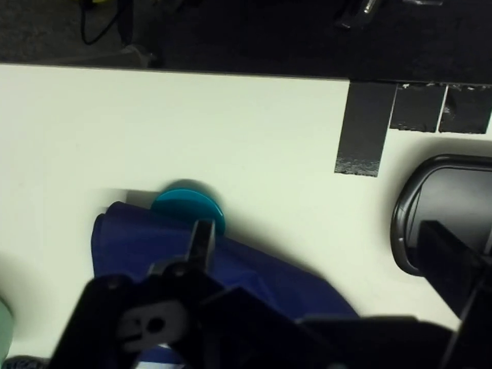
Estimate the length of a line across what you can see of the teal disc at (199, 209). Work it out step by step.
Real size: about 8.8 cm
Edge pixels: (159, 195), (224, 218)
Size in pixels = sqrt((224 - 159)^2 + (218 - 195)^2) = 69 px
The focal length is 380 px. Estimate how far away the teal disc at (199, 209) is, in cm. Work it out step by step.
Depth = focal length * real size / size in pixels = 380 * 8.8 / 69 = 48.5 cm
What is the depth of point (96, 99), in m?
0.456
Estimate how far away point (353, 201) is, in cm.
46.0
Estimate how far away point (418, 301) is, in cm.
49.9
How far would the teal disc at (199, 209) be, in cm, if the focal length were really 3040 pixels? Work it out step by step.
Depth = focal length * real size / size in pixels = 3040 * 8.8 / 69 = 387.7 cm
